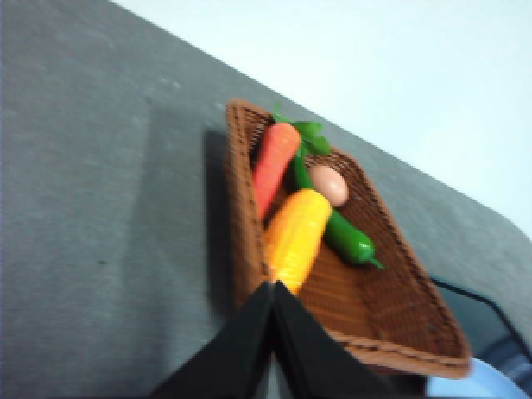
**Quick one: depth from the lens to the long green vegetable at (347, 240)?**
Approximately 372 mm.

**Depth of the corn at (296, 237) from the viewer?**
Its depth is about 291 mm.

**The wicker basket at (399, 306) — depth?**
It's about 336 mm away.

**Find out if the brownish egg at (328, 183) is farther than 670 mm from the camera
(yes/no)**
No.

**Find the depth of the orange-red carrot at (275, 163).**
The depth is 370 mm.

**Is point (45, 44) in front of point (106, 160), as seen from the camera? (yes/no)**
No.

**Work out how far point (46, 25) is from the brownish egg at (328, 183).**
Looks like 367 mm.

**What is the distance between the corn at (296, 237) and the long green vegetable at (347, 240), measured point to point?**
Close to 99 mm.

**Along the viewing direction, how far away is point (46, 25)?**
Point (46, 25) sits about 428 mm away.

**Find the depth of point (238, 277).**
It's about 257 mm away.

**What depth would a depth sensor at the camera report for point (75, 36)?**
Looks like 449 mm.

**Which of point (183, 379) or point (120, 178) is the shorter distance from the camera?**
Looks like point (183, 379).

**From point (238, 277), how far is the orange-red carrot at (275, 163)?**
That's roughly 146 mm.

